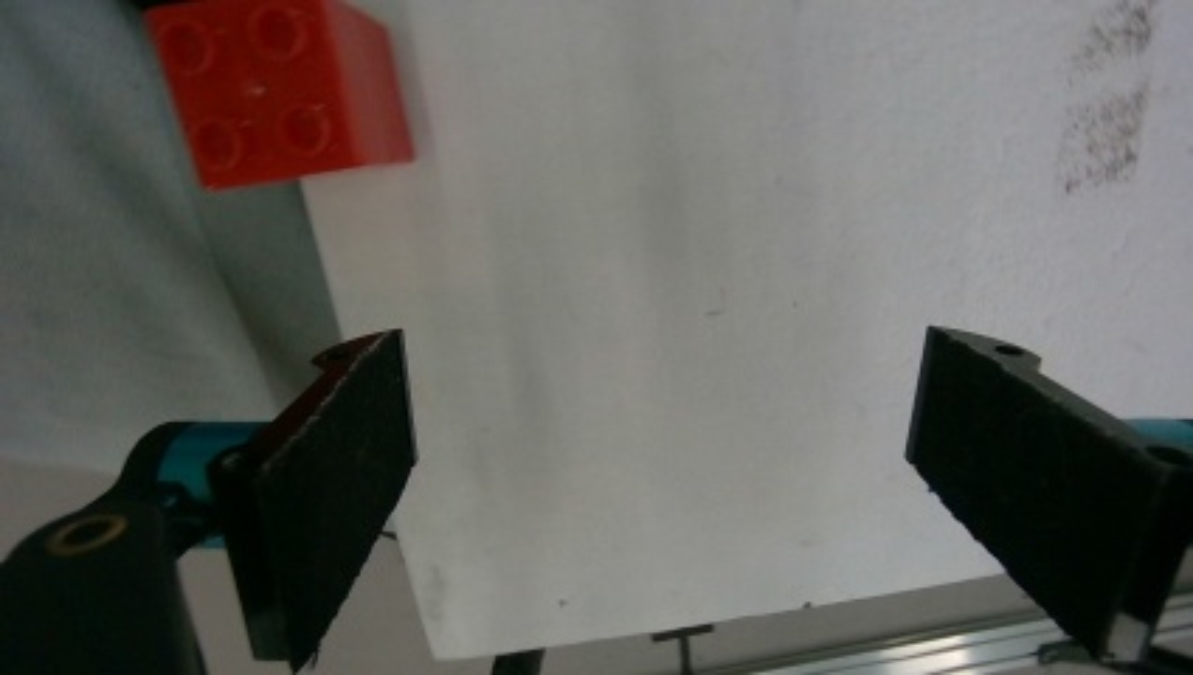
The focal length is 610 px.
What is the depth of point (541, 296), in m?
0.163
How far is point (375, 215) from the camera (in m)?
0.153
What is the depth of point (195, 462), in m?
0.073
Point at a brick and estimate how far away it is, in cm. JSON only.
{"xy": [271, 85], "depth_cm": 10.8}
